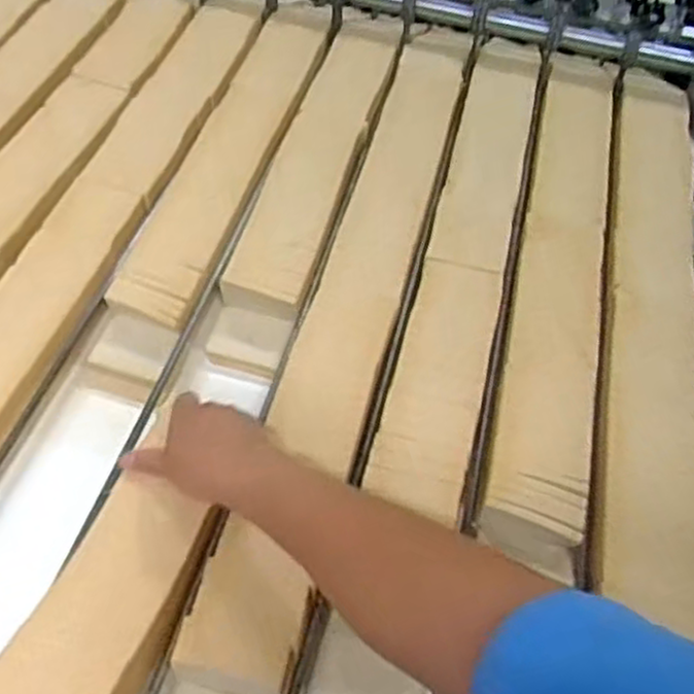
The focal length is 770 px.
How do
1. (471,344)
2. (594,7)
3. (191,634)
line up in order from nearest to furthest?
(191,634) → (471,344) → (594,7)

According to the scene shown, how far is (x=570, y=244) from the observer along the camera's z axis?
748mm

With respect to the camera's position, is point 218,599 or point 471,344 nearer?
point 218,599

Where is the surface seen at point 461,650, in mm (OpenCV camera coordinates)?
(57, 150, 387)

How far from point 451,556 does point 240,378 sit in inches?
13.18

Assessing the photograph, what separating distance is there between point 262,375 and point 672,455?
0.351 m

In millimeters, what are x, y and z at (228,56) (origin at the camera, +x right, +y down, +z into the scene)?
(-139, -341, 894)

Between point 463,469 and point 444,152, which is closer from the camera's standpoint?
point 463,469

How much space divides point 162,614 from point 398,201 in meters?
0.453

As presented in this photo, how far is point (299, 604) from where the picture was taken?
0.537 m

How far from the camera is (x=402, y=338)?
2.241ft

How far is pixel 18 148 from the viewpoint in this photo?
81.1cm

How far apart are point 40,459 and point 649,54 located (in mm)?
781

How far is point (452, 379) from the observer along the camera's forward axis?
0.655 m

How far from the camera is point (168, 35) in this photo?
90.9 centimetres

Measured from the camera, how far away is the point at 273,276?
72.0 cm

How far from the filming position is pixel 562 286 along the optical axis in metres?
0.709

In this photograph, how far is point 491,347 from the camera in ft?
2.215

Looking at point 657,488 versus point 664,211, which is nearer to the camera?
point 657,488

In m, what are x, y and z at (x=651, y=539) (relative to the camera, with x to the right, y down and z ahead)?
(0.222, 0.140, 0.561)

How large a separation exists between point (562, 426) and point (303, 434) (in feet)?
0.696

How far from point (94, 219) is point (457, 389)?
392mm

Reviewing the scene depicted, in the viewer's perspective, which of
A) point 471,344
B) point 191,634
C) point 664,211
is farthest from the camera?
point 664,211
